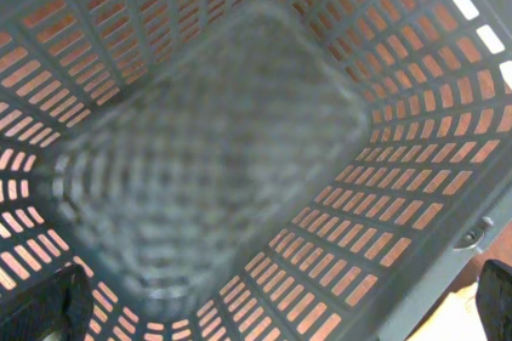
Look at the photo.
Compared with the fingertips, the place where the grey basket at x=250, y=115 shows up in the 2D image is higher.
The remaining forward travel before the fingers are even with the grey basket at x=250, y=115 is 368 mm.
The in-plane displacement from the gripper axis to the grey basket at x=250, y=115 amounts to 45 mm left and 104 mm down.
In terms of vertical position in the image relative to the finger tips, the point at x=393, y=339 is further down.
